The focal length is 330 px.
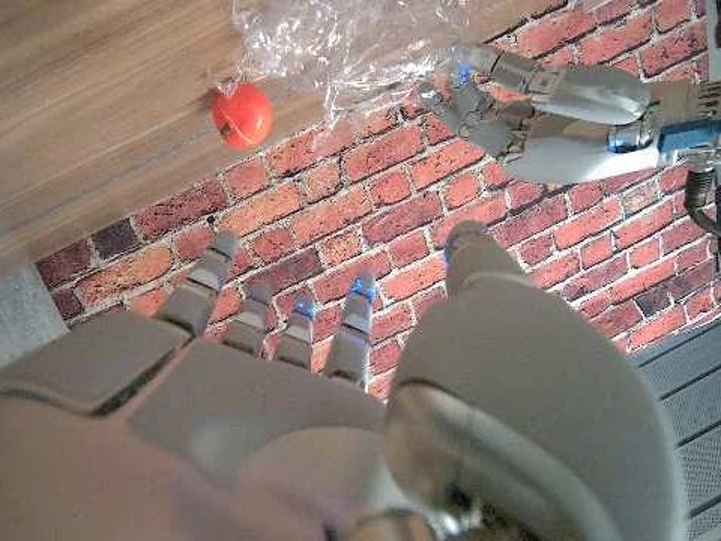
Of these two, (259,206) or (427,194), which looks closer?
(259,206)

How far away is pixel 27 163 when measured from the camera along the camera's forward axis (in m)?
0.259

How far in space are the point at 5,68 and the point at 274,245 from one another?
1.796 ft

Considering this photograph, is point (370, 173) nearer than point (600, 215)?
Yes

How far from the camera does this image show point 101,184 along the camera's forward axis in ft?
1.291

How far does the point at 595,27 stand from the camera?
2.713 ft

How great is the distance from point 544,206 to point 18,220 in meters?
0.985

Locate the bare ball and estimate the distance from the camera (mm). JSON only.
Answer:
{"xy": [239, 111], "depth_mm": 316}

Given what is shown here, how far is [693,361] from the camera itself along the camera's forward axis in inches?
63.77

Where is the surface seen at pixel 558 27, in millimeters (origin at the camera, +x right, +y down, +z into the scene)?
(421, -487, 804)

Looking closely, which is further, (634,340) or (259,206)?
(634,340)

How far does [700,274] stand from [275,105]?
119.2 centimetres

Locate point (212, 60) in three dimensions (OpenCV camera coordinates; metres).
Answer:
(-0.124, -0.161, 0.270)

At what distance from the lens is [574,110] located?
9.80 inches

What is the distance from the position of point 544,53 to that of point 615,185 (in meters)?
0.343

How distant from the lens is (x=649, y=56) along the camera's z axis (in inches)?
34.42

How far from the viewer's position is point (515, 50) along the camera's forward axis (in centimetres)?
78.6

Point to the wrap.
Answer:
(350, 44)

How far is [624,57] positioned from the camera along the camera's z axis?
859mm
